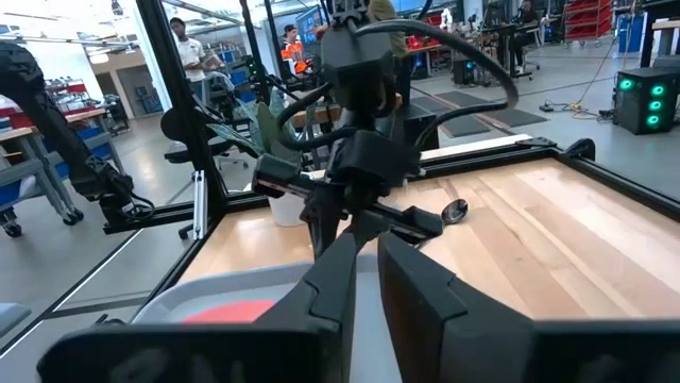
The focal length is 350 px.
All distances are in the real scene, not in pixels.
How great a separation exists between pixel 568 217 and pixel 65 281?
3.01 metres

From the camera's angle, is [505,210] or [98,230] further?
[98,230]

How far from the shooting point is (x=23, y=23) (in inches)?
172.45

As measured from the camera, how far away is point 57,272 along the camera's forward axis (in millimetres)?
2554

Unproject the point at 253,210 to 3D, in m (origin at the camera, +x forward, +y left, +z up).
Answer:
(0.772, 0.190, -0.037)

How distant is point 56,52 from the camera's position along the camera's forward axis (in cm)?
440.1

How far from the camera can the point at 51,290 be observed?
2.33 m

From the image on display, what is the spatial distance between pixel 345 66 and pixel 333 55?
0.66 inches

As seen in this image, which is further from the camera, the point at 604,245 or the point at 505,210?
the point at 505,210

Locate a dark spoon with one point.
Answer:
(455,209)

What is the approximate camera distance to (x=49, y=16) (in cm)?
447.0

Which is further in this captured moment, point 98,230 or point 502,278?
point 98,230

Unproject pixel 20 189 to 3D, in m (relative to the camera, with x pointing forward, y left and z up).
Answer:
(3.305, 3.060, 0.033)

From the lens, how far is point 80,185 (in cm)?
71.8

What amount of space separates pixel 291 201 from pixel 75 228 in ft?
12.43

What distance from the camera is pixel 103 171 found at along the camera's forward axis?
29.00 inches

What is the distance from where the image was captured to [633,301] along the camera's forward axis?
33.9 centimetres

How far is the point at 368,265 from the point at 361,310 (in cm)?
7.7
